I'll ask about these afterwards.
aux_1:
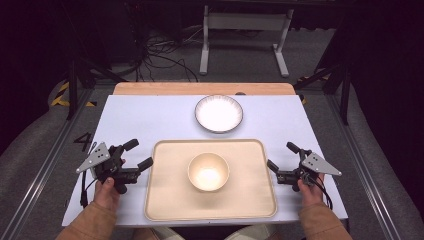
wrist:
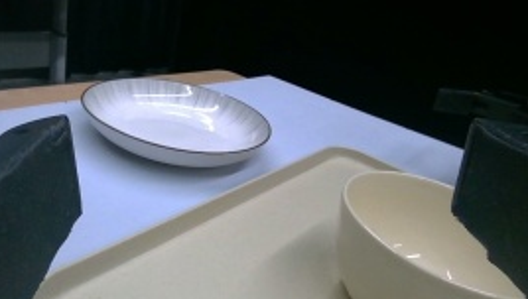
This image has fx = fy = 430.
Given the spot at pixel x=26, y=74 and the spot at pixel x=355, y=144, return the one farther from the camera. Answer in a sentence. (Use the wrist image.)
Of the spot at pixel x=26, y=74 and the spot at pixel x=355, y=144, the camera is farther from the spot at pixel x=26, y=74.

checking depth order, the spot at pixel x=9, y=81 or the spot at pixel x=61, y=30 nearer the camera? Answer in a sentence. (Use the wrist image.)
For the spot at pixel x=9, y=81 versus the spot at pixel x=61, y=30, closer to the camera is the spot at pixel x=61, y=30.

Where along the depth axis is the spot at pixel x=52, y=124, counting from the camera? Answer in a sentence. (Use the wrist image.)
The camera is separated from the spot at pixel x=52, y=124 by 7 centimetres.

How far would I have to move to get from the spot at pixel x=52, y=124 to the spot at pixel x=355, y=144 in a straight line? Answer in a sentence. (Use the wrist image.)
The actual distance between the spot at pixel x=52, y=124 and the spot at pixel x=355, y=144 is close to 49 centimetres.

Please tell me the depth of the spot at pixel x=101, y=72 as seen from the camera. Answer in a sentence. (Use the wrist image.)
From where the picture was taken, the spot at pixel x=101, y=72 is about 257 centimetres away.

